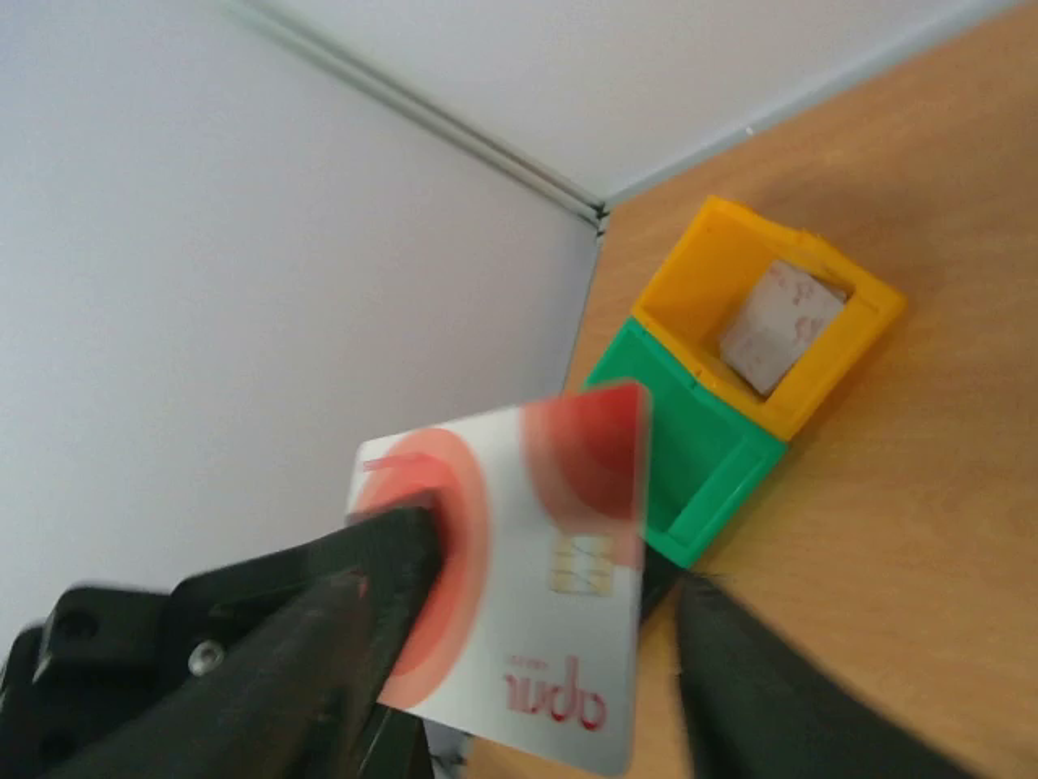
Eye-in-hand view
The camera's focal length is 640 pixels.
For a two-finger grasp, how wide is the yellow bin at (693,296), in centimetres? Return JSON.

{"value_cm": 12.2}

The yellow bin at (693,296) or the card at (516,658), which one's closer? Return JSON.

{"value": "card"}

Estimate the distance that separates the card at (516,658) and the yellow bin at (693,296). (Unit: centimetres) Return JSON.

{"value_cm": 48.9}

